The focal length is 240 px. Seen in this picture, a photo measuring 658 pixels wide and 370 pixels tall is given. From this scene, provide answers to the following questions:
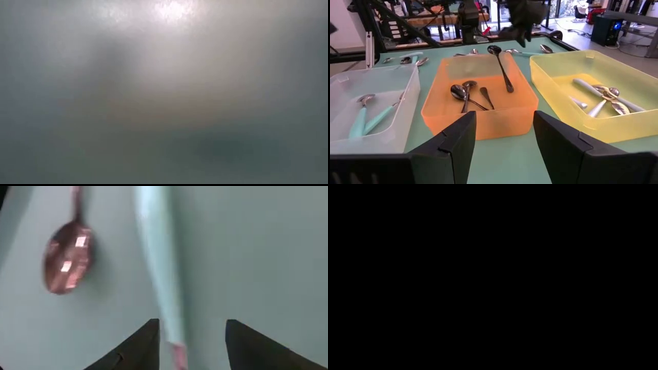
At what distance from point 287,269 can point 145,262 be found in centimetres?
10.2

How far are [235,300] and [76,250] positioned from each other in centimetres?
13.3

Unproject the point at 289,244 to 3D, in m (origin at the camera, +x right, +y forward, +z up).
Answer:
(0.079, 0.150, 0.021)

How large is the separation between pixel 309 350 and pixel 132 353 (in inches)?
5.61

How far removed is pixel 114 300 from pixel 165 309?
5.8 centimetres

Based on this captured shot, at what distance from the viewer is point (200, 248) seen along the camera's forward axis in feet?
0.567

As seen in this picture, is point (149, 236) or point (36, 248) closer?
point (149, 236)

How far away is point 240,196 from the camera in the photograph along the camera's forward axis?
6.00 inches

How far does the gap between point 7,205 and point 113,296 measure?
0.138 m

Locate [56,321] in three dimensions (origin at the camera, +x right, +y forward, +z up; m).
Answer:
(-0.114, 0.258, -0.047)

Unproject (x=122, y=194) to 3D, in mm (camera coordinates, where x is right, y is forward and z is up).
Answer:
(-31, 182, 62)

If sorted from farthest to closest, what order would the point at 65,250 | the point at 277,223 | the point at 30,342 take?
the point at 30,342 > the point at 65,250 > the point at 277,223

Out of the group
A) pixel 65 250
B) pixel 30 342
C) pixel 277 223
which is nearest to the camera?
pixel 277 223

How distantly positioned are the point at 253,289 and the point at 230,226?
4.7cm

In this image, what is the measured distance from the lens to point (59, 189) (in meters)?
0.207

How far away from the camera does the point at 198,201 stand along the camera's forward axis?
16.3 centimetres

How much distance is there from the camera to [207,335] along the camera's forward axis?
0.191m

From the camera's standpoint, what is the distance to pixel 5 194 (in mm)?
235

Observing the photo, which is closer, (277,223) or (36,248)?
(277,223)

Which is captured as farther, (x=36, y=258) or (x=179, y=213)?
(x=36, y=258)

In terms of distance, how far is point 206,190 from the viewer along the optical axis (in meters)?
0.159

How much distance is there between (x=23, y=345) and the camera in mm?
290

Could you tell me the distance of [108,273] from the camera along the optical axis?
0.213m
